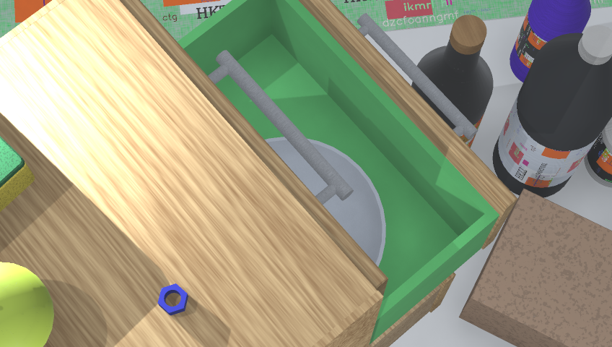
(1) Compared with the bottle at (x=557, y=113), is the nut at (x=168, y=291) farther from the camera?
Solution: No
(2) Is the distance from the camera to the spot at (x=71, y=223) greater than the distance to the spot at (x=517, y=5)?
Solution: No
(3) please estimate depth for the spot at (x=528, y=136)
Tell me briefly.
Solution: Somewhere near 46.2 inches.
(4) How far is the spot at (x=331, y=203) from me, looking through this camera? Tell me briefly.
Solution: About 40.2 inches from the camera.
